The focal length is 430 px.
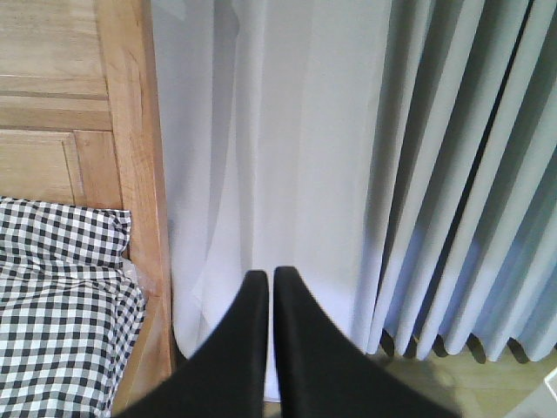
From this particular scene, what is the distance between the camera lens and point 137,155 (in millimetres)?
713

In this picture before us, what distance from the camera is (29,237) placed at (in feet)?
2.364

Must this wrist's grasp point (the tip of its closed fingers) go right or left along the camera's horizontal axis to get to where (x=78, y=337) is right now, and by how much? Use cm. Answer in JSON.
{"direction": "left", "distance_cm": 25.8}

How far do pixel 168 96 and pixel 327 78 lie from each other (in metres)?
0.288

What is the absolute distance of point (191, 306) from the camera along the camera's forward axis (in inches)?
36.65

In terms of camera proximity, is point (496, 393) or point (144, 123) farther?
point (496, 393)

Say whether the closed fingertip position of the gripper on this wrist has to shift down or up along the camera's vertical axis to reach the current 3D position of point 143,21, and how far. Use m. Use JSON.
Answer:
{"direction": "up", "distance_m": 0.274}

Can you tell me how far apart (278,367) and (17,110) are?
72.1 cm

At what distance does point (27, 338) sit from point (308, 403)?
63.8cm

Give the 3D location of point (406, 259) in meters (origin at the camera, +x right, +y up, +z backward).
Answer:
(0.350, -0.171, -1.122)

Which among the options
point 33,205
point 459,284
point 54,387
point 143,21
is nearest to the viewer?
point 54,387

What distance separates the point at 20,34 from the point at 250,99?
349 millimetres

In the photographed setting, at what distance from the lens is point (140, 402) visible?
0.063m

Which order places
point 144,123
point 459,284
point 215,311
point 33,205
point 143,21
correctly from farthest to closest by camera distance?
point 459,284 > point 215,311 > point 33,205 > point 144,123 > point 143,21

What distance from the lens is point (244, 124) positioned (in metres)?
0.770

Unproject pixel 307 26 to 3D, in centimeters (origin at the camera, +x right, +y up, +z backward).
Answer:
(6.3, 28.1, -73.9)

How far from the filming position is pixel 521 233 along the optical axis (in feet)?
3.598

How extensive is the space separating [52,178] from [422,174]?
73.0cm

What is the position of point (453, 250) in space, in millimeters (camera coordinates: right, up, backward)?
(434, -135, -1042)

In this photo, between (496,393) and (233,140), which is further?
(496,393)

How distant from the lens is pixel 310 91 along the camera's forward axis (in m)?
0.786

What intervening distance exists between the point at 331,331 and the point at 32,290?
67.1 cm

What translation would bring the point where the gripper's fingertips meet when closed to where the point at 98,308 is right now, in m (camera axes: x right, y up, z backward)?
(-0.247, -0.137, -0.515)

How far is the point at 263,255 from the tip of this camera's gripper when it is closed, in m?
0.752

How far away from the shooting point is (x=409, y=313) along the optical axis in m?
1.163

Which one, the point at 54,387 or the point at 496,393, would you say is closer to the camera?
the point at 54,387

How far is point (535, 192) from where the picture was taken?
1.057 m
